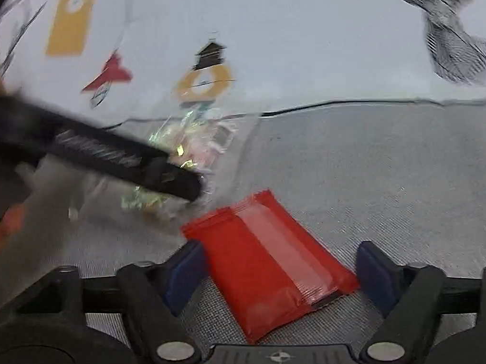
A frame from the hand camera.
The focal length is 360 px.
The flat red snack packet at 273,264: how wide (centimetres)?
5.1 centimetres
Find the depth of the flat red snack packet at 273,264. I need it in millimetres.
160 millimetres
